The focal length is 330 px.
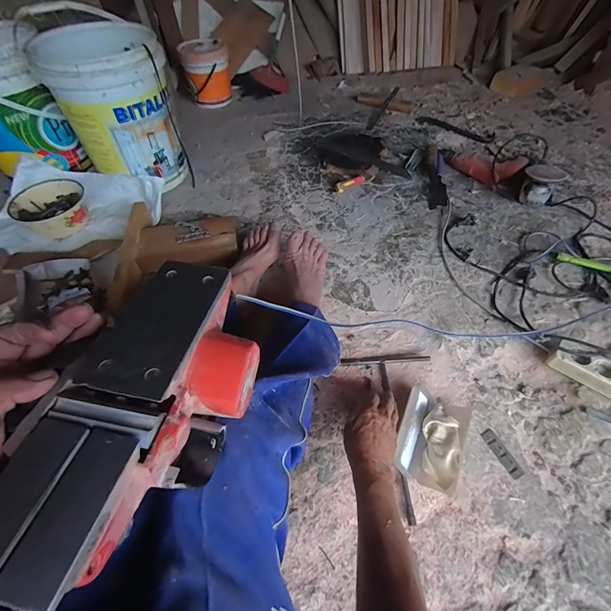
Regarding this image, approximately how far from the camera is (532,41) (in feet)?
5.451

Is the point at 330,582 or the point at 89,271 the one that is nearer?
the point at 330,582

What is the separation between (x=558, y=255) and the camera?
2.685 ft

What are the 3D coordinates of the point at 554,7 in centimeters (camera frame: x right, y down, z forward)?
(121.9, -146.1, 160.5)

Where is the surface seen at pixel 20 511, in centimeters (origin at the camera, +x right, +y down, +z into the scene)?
(-17.1, 12.3, 19.6)

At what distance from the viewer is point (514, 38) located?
1.706 m

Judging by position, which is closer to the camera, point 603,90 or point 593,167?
point 593,167

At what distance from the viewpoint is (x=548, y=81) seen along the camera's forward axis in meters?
1.502

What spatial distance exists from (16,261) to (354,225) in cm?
88.0

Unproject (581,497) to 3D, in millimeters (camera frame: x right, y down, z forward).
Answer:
(457, 318, 542)

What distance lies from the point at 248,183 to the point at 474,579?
1.090 metres

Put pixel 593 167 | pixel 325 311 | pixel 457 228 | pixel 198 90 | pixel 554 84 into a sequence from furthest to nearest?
pixel 554 84 > pixel 198 90 > pixel 593 167 > pixel 457 228 > pixel 325 311

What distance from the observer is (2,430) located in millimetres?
224

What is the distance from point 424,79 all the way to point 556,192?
94.3 cm

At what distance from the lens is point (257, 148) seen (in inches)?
47.13

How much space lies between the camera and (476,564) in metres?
0.493

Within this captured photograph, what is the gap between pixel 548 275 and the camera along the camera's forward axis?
0.813 m

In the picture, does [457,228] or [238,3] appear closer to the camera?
[457,228]

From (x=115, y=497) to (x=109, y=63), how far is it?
0.920 m

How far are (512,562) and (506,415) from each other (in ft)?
0.757

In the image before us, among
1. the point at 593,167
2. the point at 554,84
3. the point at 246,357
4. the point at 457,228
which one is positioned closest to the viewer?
the point at 246,357

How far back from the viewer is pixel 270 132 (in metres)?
1.260

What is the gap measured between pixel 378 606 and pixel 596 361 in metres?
0.618
